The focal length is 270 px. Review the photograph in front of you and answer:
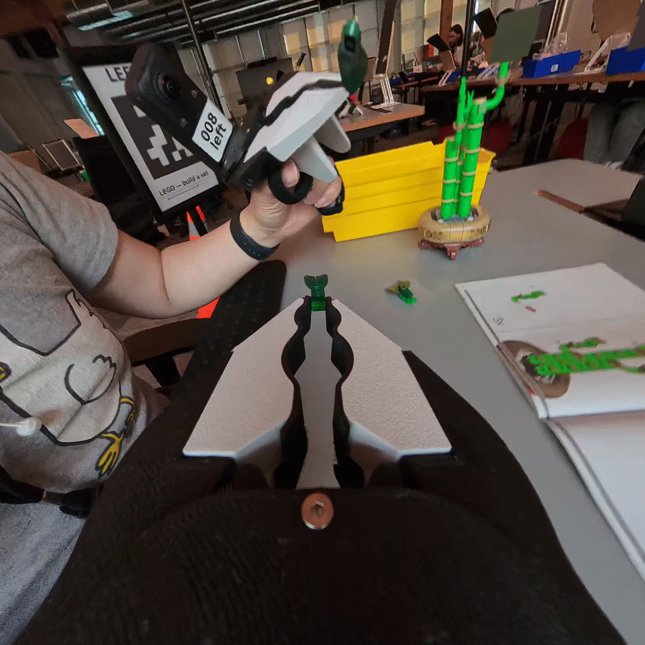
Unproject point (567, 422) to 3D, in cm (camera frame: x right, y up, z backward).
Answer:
(18.8, -7.7, -20.7)

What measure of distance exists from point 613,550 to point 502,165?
3.652 meters

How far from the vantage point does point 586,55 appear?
2132mm

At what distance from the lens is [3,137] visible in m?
4.152

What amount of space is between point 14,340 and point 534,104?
16.160 feet

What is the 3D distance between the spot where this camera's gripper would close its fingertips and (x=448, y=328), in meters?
0.214

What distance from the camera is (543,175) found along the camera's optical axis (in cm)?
60.0

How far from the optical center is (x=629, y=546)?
0.510 ft

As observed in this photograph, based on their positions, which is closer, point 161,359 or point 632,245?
point 632,245

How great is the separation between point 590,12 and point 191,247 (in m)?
7.812

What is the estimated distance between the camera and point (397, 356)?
3.65 inches

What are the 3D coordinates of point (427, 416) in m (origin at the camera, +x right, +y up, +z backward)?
(0.028, -0.025, -0.072)

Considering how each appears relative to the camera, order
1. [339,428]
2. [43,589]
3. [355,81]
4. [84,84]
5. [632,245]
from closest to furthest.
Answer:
[339,428]
[355,81]
[43,589]
[632,245]
[84,84]

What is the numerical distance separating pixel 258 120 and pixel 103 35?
26.015 feet

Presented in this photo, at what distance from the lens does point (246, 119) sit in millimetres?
249

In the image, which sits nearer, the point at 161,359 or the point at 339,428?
the point at 339,428

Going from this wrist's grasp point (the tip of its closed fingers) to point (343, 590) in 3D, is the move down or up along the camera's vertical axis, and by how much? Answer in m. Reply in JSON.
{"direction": "down", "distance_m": 0.054}

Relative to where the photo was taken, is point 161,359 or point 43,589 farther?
point 161,359

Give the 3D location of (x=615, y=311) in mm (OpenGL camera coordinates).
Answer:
(305, 11, -282)

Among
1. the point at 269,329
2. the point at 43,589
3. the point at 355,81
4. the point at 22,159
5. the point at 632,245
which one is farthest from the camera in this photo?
the point at 22,159

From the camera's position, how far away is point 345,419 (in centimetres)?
7.2

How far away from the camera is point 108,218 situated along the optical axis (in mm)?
341

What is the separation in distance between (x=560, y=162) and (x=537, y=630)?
906 millimetres

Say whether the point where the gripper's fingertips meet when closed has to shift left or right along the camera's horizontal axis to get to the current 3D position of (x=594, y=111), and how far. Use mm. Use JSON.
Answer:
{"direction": "right", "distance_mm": 1913}

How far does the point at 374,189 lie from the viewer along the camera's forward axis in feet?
1.516

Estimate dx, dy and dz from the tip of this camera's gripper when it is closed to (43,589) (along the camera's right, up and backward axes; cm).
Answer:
(-20.0, -20.6, -4.2)

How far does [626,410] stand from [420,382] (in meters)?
0.247
